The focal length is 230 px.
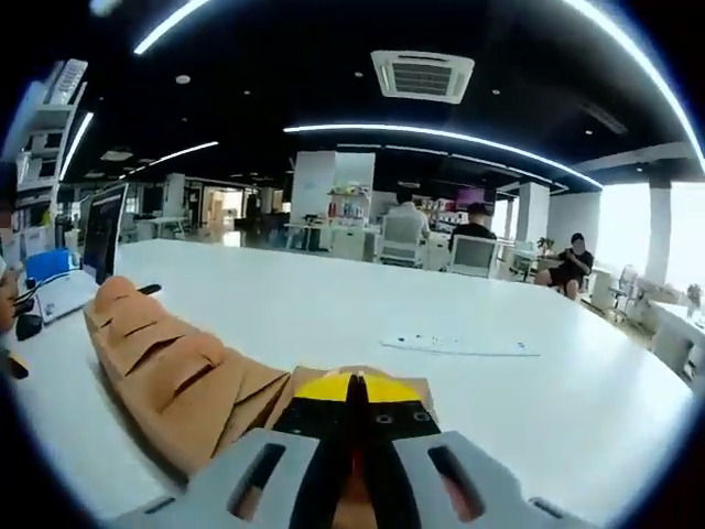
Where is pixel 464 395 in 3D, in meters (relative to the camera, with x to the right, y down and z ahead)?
(0.127, 0.153, 0.223)

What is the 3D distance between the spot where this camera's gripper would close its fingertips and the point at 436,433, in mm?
73

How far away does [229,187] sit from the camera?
456.7 centimetres

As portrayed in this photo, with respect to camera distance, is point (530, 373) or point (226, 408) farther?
point (530, 373)

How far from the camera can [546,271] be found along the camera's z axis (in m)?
2.382

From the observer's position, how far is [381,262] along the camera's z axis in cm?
270.6

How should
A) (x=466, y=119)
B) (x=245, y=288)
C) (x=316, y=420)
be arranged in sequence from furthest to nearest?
(x=466, y=119) > (x=245, y=288) > (x=316, y=420)

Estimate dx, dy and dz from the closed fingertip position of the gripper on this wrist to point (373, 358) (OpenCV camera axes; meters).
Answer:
(0.013, 0.072, 0.172)

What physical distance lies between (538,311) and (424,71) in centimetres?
218.6

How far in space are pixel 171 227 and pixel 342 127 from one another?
4237mm

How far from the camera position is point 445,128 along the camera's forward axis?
2956 mm

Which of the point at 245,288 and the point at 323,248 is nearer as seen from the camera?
the point at 245,288

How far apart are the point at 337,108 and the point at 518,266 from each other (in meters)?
3.876

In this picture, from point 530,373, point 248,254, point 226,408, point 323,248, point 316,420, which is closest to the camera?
point 316,420

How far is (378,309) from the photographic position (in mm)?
474

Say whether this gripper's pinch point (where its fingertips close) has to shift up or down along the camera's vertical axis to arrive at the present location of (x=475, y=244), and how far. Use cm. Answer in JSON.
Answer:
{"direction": "up", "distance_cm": 25.3}

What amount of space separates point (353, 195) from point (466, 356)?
363.6 cm

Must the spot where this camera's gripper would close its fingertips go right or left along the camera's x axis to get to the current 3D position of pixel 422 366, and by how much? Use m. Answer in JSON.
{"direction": "right", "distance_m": 0.078}

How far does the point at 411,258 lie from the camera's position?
2.571 metres

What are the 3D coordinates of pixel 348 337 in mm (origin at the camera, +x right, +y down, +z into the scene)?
(-12, 112, 350)

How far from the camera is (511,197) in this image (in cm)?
459.0

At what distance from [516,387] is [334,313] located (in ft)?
1.105

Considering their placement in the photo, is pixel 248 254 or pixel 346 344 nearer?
pixel 346 344

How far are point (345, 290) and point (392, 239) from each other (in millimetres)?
2115

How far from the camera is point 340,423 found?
0.065 metres

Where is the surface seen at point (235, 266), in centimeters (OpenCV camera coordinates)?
(-40.0, 0.1, 69.3)

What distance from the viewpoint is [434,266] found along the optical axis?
9.008 ft
